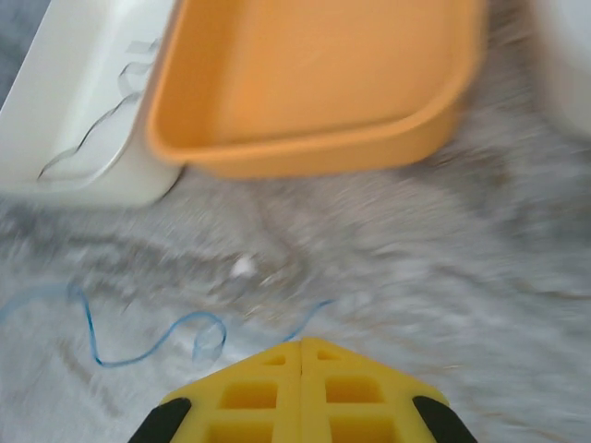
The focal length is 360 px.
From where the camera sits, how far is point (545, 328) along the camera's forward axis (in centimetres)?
19.7

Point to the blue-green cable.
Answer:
(148, 351)

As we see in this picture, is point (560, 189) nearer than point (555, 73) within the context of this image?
No

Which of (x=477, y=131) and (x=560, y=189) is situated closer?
(x=560, y=189)

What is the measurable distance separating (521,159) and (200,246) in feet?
0.844

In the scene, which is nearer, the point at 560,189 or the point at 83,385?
the point at 560,189

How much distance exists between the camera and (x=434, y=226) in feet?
0.791

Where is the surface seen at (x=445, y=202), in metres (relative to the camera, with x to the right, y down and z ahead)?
(0.101, -0.013, 0.243)

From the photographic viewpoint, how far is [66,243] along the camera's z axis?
41.4 cm

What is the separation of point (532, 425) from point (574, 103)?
172 millimetres

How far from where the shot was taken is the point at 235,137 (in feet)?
1.120

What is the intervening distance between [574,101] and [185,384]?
31.9 cm

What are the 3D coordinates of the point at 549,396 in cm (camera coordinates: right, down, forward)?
(13.2, 9.1, 18.6)

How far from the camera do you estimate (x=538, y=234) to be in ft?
0.698

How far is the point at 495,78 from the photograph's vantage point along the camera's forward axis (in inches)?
10.11

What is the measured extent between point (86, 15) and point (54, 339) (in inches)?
17.37

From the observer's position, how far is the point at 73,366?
34.3 centimetres

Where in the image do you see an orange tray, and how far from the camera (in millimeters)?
[314,83], 322 millimeters

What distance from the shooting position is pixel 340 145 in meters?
0.211
